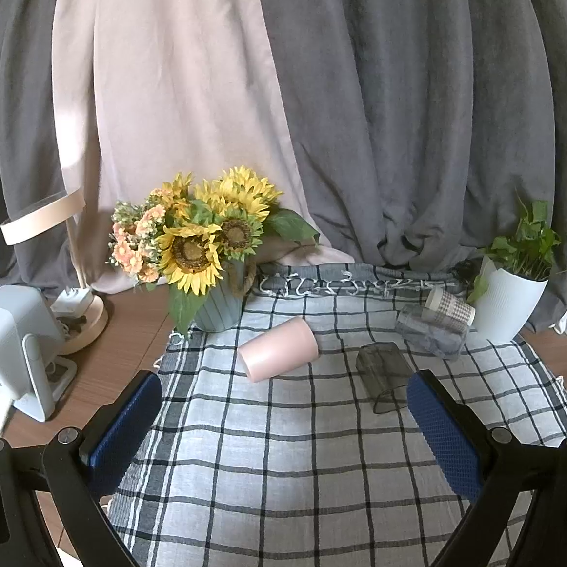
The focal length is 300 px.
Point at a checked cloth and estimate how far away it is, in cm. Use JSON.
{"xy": [277, 483], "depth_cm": 29.9}
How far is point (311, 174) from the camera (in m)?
0.58
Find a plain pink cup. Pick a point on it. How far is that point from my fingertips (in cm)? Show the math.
Where the fingertips would meet: at (283, 365), depth ≈ 13.1 cm
Plain pink cup: at (277, 351), depth ≈ 41.7 cm
Forward = object depth − fingertip depth = 41.7 − 13.1 = 28.6 cm
Right of the fingertips ≈ -0.9 cm
Down from the fingertips ≈ 5.6 cm
Straight-line distance = √(forward² + right² + down²) = √(28.6² + (-0.9)² + 5.6²) = 29.2 cm
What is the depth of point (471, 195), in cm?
53.0
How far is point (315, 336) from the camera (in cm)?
51.7
